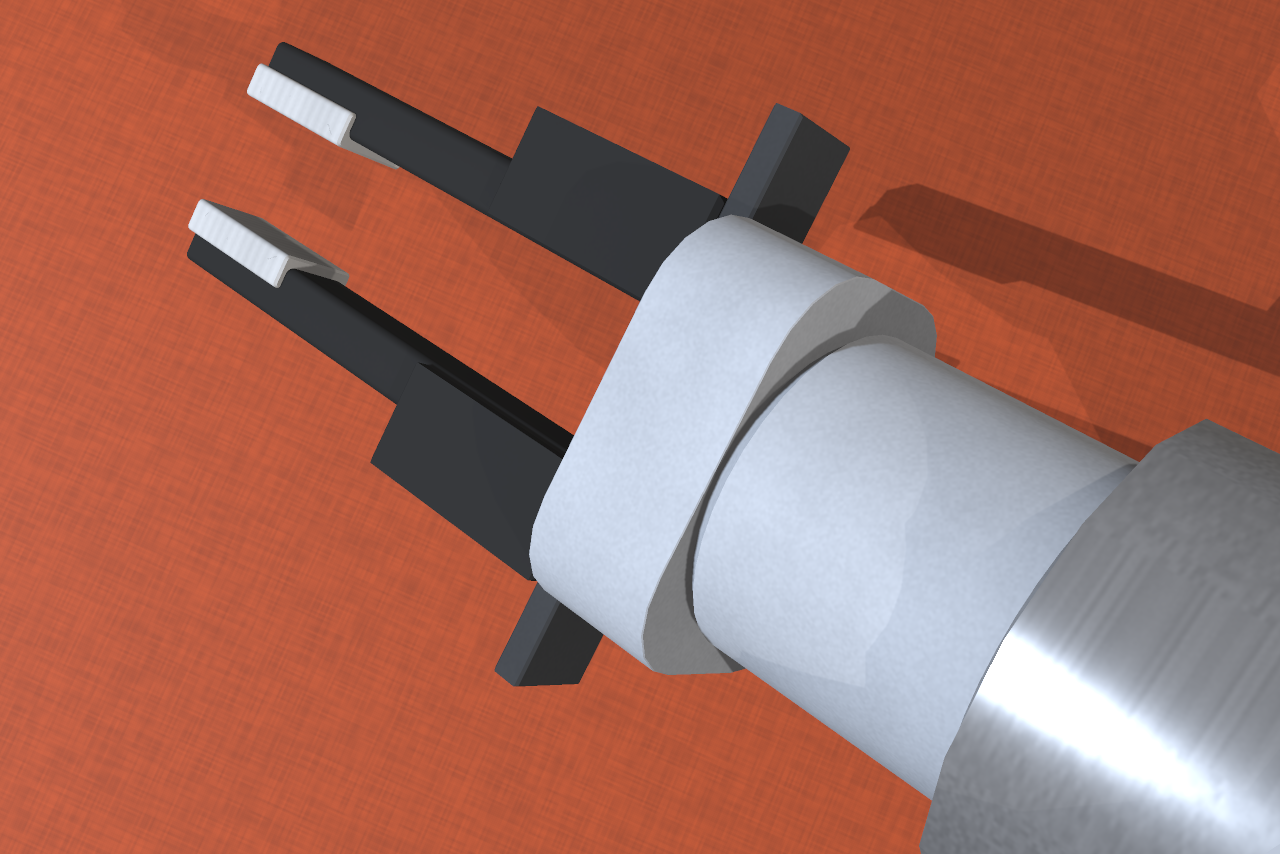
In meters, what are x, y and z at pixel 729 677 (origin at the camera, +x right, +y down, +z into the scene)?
(0.027, 0.075, 0.431)

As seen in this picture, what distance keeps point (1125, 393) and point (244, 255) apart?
276 millimetres

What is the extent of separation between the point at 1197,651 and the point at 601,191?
12.9 centimetres

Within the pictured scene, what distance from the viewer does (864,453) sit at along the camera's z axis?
20.0 cm

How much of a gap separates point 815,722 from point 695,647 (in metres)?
0.209

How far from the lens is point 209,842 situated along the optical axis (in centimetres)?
42.2

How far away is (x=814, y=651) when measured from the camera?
20.1cm

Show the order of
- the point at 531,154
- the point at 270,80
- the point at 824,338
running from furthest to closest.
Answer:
the point at 270,80 → the point at 531,154 → the point at 824,338

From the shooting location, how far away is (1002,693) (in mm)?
173

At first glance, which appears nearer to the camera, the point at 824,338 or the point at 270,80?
the point at 824,338

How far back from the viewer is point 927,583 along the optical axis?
0.189 metres

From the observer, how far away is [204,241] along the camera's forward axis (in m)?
0.308

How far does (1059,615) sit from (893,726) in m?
0.034

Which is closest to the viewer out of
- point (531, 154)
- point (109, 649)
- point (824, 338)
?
point (824, 338)

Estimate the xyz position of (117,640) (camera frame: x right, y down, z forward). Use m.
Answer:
(-0.156, 0.064, 0.430)

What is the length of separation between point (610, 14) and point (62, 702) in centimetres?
27.1

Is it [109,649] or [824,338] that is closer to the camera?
[824,338]

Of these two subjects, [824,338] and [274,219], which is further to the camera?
[274,219]

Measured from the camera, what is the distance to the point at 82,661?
42.9 centimetres

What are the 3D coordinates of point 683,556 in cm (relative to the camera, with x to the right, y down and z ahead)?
(0.7, 1.9, 21.5)

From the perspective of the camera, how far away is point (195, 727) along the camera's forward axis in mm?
426

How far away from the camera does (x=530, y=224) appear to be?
0.256 metres

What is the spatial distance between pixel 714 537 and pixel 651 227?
61 millimetres
